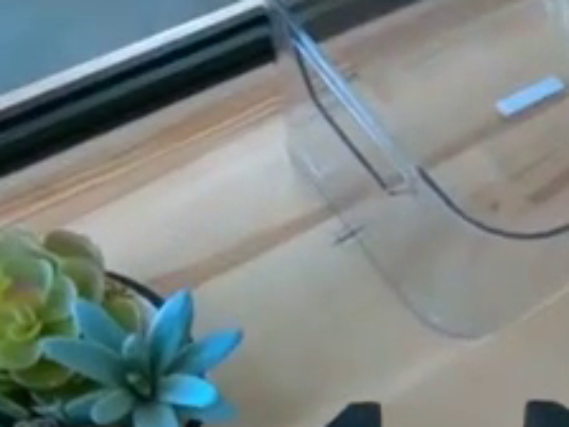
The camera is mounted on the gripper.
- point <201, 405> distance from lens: 23.7 cm.
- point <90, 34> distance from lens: 164.5 cm.
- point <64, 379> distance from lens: 25.0 cm.
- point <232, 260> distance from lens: 37.7 cm.
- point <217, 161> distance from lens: 40.7 cm.
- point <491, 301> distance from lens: 36.4 cm.
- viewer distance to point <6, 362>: 26.1 cm.
